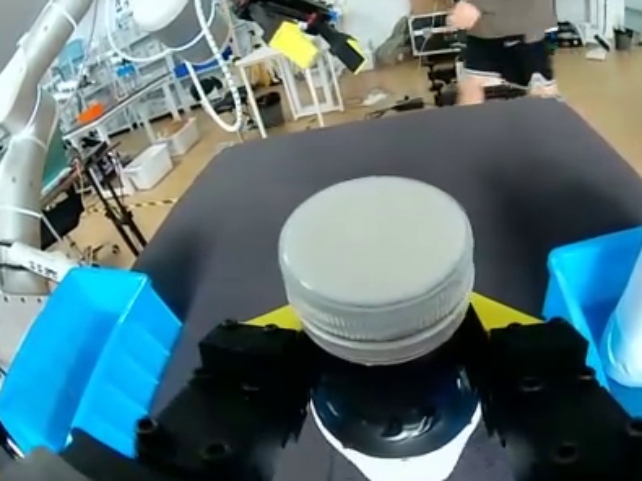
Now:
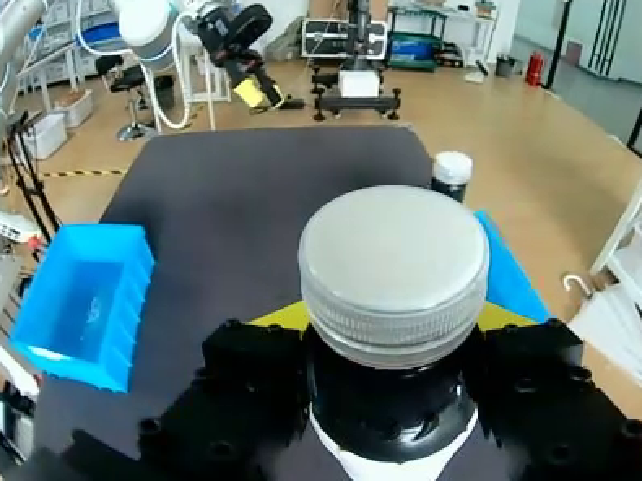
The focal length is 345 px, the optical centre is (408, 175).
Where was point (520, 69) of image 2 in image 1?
[639, 39]
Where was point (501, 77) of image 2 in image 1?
[622, 50]
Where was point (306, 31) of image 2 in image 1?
[413, 30]
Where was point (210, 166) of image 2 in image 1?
[284, 174]
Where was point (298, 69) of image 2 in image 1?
[412, 69]
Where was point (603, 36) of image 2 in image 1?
out of view
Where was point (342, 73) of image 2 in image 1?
[458, 67]
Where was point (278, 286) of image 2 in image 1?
hidden
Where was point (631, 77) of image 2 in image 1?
out of view
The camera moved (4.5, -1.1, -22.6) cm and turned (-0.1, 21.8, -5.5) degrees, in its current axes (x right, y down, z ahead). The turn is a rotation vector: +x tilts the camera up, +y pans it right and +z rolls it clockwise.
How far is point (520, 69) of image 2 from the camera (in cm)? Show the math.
In image 1: (639, 39)
Lens distortion: too large to triangulate
Depth ≈ 445.7 cm
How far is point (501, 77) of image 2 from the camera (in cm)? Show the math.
In image 1: (622, 50)
Lens distortion: too large to triangulate
Depth ≈ 425.1 cm
